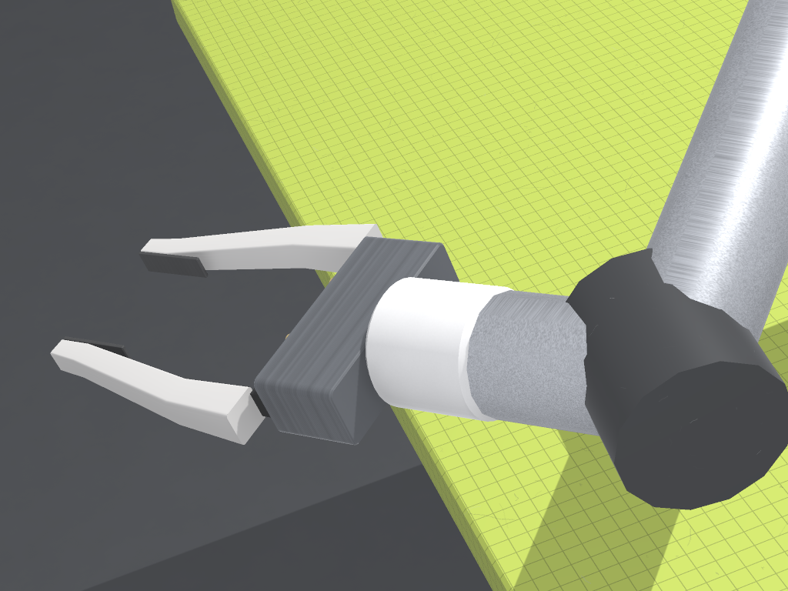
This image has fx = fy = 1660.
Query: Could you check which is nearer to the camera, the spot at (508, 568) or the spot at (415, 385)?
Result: The spot at (415, 385).
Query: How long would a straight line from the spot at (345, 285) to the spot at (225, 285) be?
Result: Around 55.9 inches, point to point.
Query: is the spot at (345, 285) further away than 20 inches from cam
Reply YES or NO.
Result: YES
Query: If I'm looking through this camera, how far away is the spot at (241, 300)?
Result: The camera is 80.6 inches from the spot at (241, 300).
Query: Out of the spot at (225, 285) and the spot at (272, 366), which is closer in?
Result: The spot at (272, 366) is nearer the lens.
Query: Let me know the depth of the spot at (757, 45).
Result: Around 24.3 inches.
